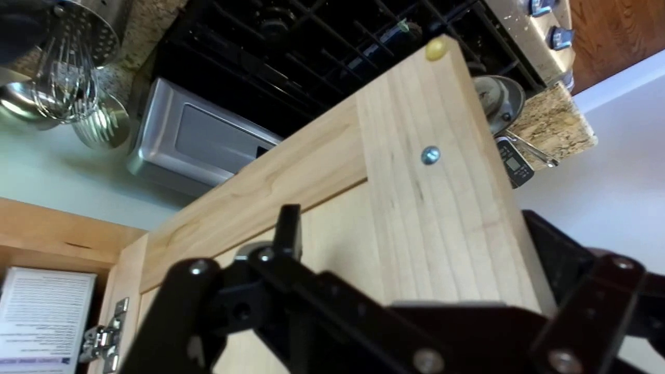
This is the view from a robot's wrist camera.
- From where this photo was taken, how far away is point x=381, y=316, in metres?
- Around 0.08 metres
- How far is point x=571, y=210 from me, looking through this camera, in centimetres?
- Around 217 centimetres
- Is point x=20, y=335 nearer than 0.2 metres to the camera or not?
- Nope
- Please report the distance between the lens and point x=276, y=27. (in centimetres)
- Around 74 centimetres
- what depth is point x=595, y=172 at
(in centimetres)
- Around 214 centimetres
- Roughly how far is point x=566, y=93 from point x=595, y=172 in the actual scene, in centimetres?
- Around 144 centimetres
